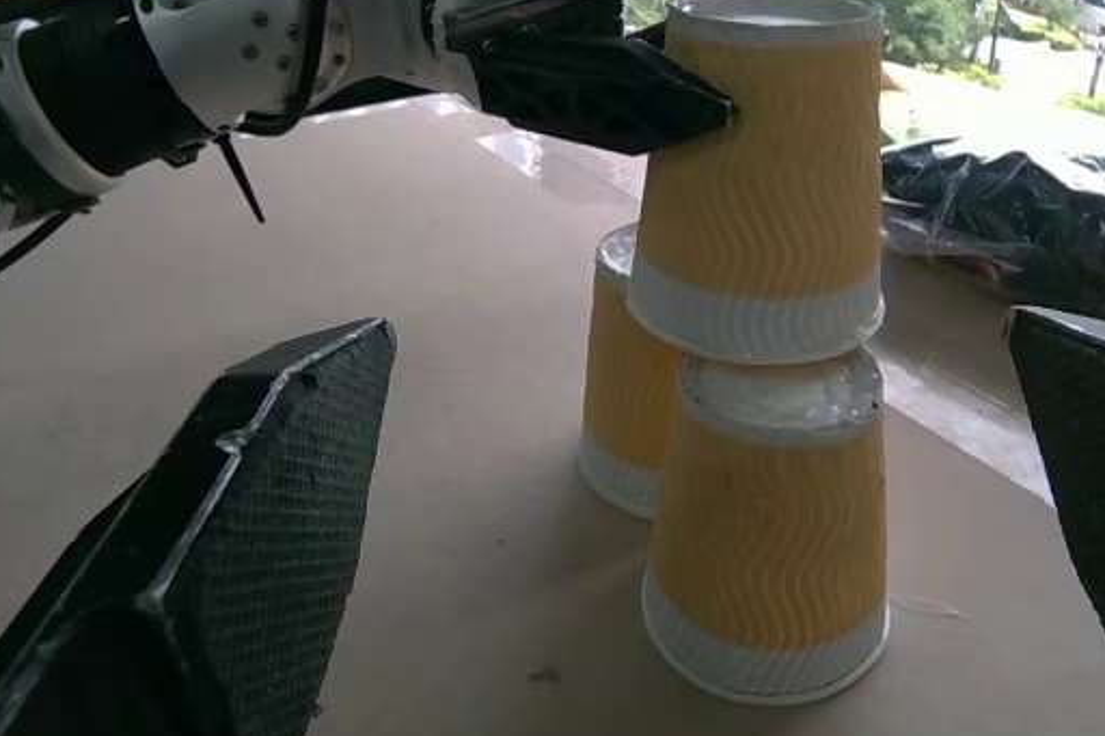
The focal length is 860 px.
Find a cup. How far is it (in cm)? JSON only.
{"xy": [756, 260], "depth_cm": 20.3}
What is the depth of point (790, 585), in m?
0.21
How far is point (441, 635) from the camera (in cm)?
24.7
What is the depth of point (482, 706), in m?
0.23
